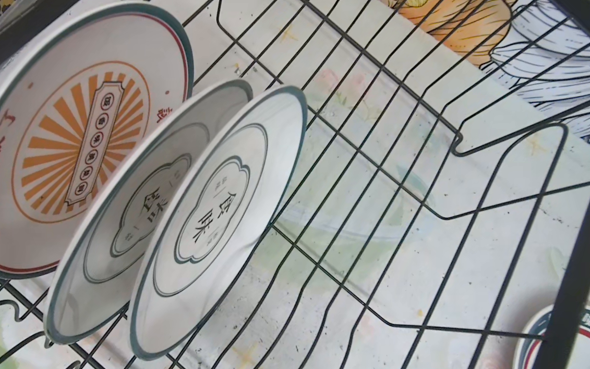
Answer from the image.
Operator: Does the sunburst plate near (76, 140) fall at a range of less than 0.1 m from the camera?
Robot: no
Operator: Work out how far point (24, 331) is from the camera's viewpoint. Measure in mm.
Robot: 224
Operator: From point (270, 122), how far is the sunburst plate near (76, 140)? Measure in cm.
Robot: 11.7
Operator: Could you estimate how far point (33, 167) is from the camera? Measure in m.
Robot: 0.168
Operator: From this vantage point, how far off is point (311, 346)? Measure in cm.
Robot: 29.5
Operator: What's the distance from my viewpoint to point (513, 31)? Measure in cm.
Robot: 47.7
